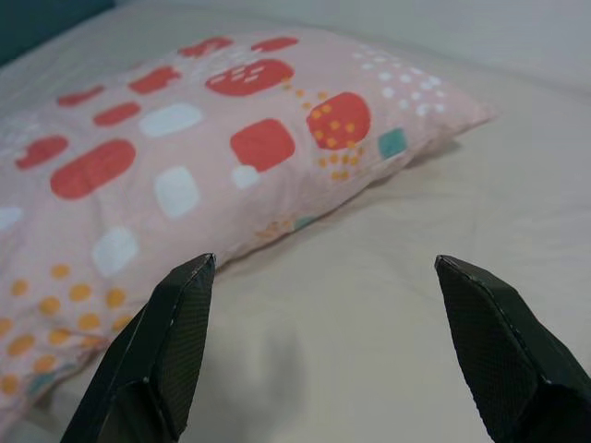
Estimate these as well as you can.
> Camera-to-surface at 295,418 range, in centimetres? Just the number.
33.5
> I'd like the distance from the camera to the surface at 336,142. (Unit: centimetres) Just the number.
39.4
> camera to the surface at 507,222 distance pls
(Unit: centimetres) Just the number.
50.6
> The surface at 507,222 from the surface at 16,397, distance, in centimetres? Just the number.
56.3
